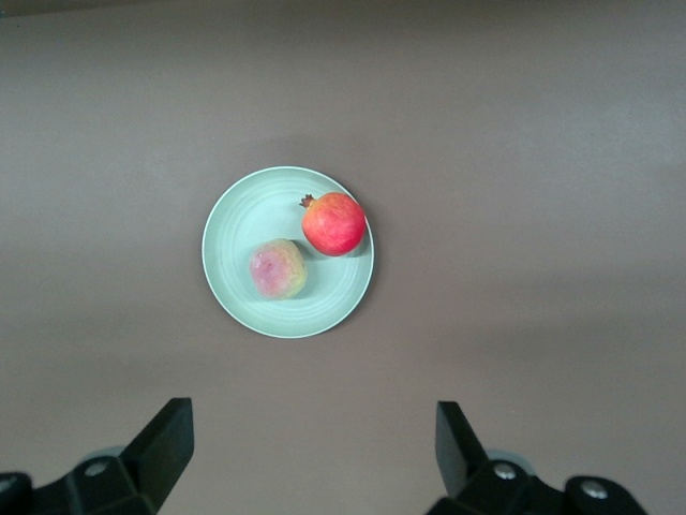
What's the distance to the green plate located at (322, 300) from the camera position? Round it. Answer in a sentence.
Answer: It's about 57cm away.
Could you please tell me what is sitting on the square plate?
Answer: The plate is round, holding two fruits.
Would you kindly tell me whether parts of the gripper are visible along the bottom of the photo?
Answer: Yes, two black parts are visible.
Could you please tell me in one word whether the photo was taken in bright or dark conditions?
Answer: Bright
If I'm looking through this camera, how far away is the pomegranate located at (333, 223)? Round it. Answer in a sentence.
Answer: I'd say 49cm.
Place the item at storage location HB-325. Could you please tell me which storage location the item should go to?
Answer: Storage location HB-325
